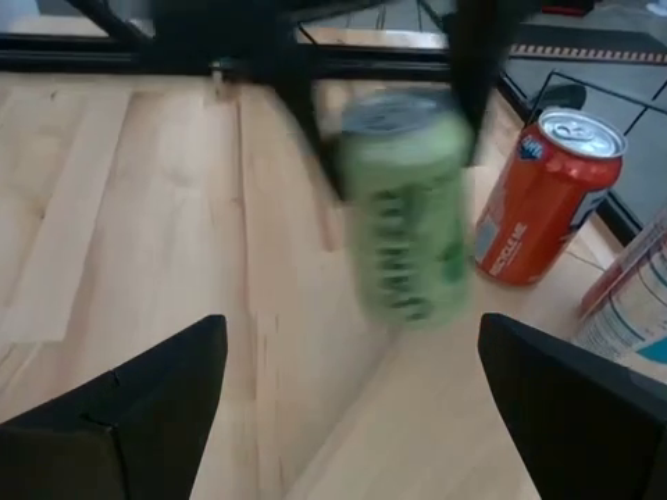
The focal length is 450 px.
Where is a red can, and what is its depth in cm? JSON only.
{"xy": [542, 195], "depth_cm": 28.8}
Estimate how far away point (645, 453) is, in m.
0.06
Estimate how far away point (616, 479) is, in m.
0.07
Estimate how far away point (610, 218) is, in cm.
48.6
